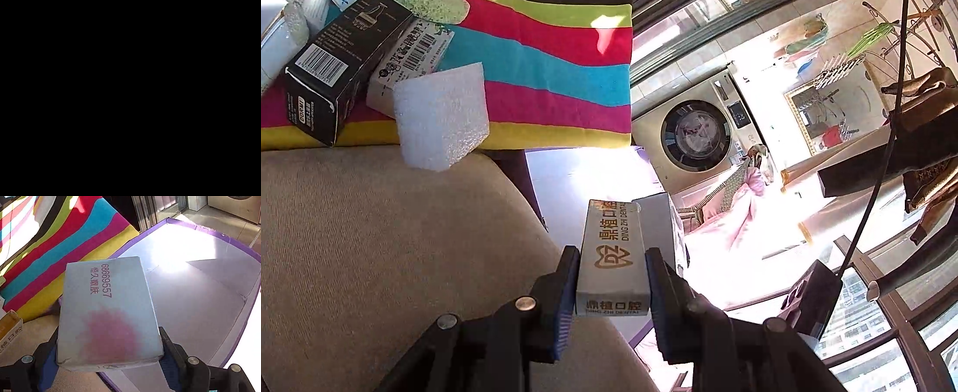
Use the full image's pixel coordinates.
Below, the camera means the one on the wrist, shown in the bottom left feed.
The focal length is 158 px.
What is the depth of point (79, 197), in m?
0.339
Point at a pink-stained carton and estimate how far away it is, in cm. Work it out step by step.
Pixel: (108, 311)
Edge pixels: (59, 319), (154, 310)
Span in pixels = √((154 − 59)² + (319 − 310)²) = 95 px
True span ≈ 6.7 cm
Distance = focal length × true span ÷ span in pixels = 158 × 6.7 ÷ 95 = 11.1 cm
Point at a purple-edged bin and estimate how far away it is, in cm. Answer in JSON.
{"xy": [202, 273], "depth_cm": 32.9}
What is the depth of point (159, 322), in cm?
29.2
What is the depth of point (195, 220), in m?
1.207
